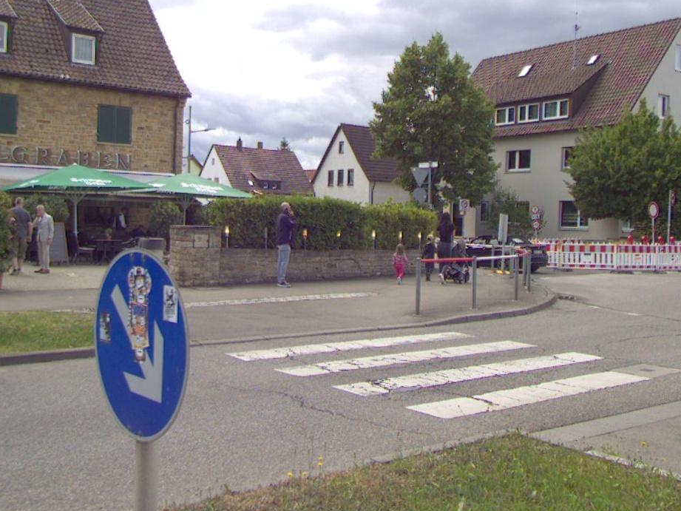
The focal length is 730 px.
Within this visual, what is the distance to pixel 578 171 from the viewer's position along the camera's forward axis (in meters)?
35.7

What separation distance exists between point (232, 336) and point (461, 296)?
626 cm

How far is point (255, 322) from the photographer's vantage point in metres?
10.4

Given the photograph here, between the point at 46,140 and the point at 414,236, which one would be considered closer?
the point at 414,236

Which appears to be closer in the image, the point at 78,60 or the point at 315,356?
the point at 315,356

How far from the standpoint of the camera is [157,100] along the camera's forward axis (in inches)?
1154

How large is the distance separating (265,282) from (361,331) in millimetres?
5959

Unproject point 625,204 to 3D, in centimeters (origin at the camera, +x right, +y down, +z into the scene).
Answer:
(1315, -231, 3528)

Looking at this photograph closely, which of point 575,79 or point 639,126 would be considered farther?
point 575,79

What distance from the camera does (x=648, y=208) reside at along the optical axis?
28977 millimetres

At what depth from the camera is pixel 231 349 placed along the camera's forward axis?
860 cm

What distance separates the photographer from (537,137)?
43.2 m

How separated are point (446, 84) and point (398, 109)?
2.98m

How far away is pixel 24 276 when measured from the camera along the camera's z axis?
1528 centimetres

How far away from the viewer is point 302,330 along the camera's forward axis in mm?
10120

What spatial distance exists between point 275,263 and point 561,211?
32121 millimetres

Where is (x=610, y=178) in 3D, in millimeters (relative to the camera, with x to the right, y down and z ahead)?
(12314, -3437, 34736)

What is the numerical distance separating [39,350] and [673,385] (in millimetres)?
6565

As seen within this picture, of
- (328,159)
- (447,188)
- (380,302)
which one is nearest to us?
(380,302)

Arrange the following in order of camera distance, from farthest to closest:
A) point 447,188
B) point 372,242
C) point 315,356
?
point 447,188, point 372,242, point 315,356

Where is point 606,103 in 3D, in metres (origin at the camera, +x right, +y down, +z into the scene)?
(14.11, -7.88, 40.27)

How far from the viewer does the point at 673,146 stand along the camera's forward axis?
1337 inches

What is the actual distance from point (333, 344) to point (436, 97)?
100 feet
